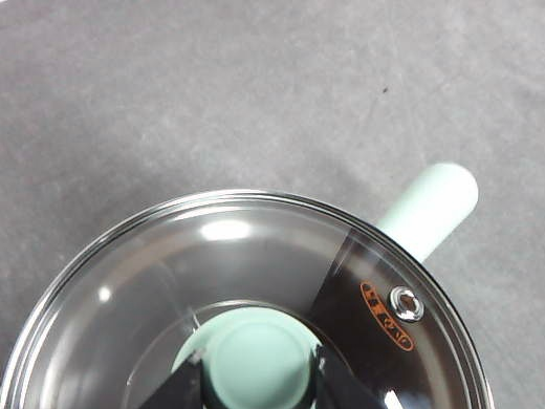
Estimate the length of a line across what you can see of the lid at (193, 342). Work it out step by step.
Physical size ≈ 15.3 cm
Opposite edges: (16, 346), (467, 336)
Apparent size = √((467 - 16)² + (346 - 336)²) = 451 px
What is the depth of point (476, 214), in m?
0.375
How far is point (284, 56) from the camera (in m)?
0.425
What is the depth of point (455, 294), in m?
0.345
